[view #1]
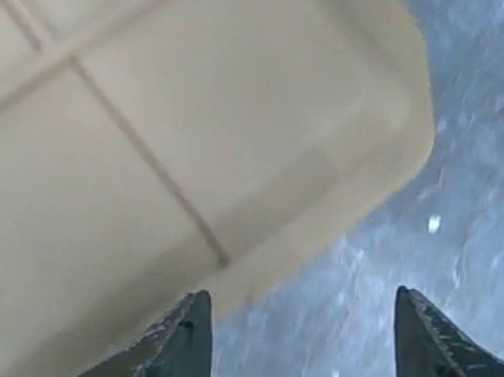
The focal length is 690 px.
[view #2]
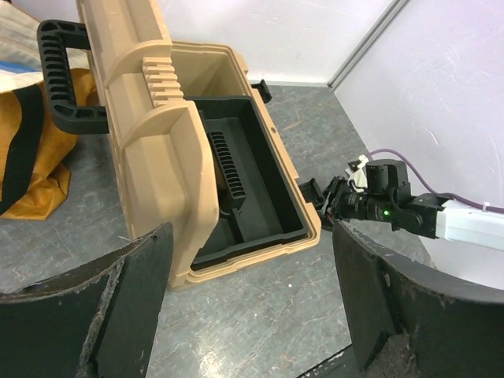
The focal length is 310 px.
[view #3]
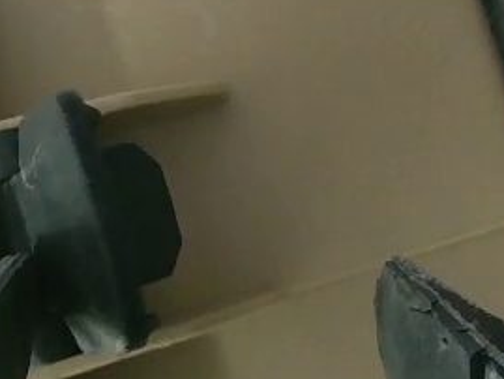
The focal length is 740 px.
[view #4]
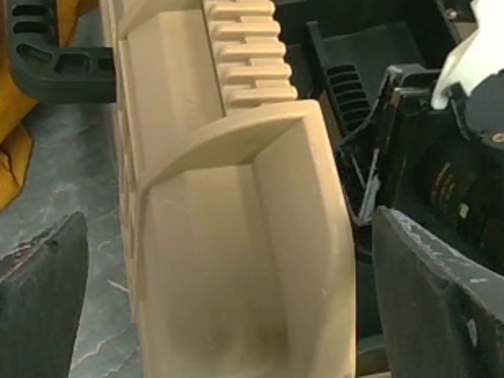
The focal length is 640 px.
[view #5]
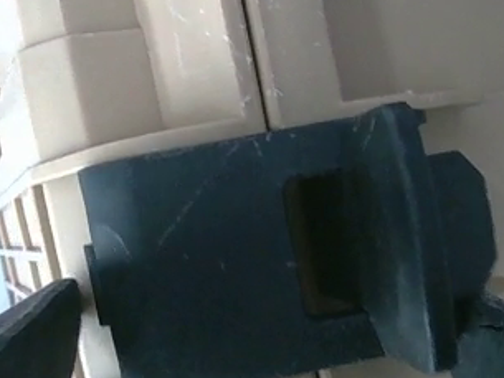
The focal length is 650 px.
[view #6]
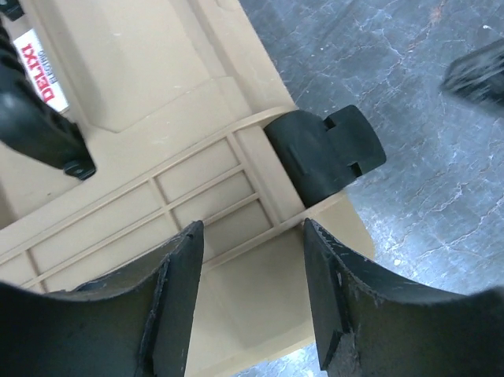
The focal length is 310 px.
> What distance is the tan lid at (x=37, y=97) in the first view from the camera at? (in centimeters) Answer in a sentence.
Its depth is about 14.5 cm.
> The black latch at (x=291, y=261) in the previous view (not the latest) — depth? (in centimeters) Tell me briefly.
13.1 cm from the camera.
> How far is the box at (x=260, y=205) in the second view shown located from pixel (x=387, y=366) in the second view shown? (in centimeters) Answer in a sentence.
I get 45.0 cm.
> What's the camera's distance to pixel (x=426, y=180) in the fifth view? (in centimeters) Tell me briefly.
11.1 cm.
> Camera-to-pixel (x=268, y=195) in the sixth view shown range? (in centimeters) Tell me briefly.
Roughly 15.2 cm.
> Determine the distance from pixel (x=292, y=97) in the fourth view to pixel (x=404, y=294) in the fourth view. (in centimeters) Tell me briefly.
About 7.0 cm, straight-line.
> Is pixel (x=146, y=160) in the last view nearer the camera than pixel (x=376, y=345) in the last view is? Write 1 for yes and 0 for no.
0
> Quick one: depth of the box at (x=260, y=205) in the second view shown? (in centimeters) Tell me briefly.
Approximately 53.7 cm.
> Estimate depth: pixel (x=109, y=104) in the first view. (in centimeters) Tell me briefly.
Maybe 14.6 cm.
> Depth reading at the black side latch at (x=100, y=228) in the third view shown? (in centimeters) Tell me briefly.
Estimated at 14.4 cm.
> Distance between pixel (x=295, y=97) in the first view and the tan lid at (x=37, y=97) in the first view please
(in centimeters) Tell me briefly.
Looks like 5.3 cm.
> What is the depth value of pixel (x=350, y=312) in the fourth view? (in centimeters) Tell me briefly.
Approximately 15.2 cm.
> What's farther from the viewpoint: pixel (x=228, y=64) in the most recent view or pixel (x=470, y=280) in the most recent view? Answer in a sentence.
Pixel (x=470, y=280) in the most recent view is farther.
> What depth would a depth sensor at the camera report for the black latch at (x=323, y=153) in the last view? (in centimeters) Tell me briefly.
16.9 cm from the camera.
